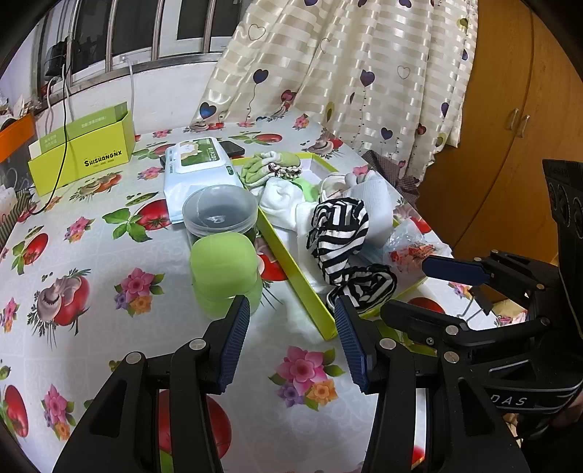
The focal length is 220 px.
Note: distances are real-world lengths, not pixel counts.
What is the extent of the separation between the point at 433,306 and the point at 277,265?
187 mm

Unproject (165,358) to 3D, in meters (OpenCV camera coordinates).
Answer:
(-0.050, 0.046, 0.071)

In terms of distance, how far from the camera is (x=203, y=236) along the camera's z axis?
0.574 feet

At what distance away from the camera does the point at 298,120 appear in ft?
1.743

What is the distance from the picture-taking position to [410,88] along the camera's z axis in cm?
55.7

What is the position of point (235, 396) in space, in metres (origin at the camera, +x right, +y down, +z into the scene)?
(-0.040, 0.113, 0.135)

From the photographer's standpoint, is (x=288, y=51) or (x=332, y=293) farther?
(x=288, y=51)

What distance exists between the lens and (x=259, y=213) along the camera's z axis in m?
0.237

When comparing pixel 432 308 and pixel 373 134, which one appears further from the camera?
pixel 373 134

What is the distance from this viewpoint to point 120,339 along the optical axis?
0.142 meters

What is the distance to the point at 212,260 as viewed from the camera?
147 millimetres

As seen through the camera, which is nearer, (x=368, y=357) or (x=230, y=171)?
(x=368, y=357)

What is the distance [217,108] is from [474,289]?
685 mm

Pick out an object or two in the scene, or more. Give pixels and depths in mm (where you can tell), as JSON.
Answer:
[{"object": "wipes pack", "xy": [197, 163], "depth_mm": 237}, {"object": "shallow lime-green box", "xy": [292, 262], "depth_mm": 196}, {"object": "lime carton", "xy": [84, 149]}, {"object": "green-lidded jar", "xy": [226, 273], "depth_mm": 143}, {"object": "clear jar", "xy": [219, 211]}]

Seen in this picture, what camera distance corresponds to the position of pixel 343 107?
57.2 centimetres

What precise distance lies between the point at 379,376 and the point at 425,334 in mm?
49

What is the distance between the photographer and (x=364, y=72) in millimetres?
575

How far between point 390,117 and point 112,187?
0.866 meters
